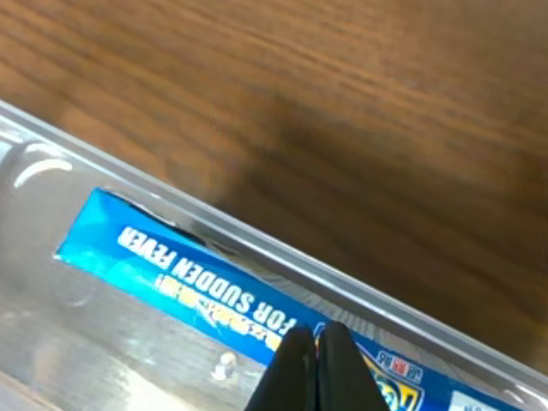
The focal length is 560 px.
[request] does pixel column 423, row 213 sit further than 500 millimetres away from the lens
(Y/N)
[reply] N
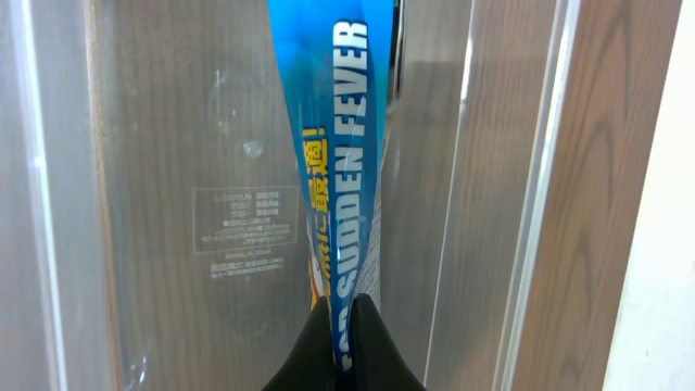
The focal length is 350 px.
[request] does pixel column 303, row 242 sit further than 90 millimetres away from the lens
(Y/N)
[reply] Y
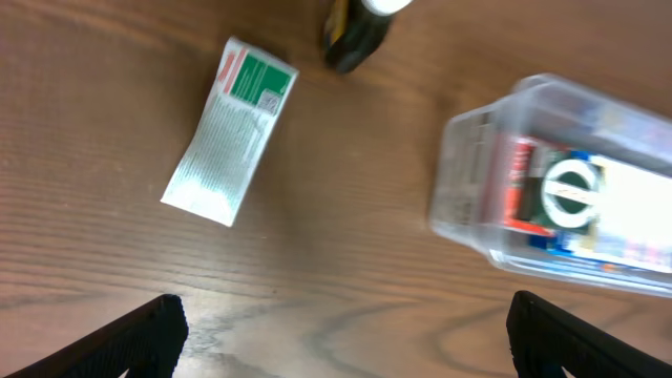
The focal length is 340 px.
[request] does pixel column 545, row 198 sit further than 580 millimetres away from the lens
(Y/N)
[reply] N
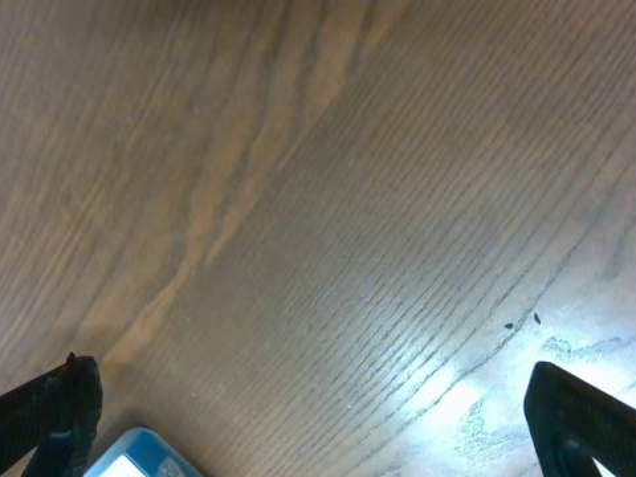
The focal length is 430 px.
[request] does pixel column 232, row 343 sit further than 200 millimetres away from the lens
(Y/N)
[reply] Y
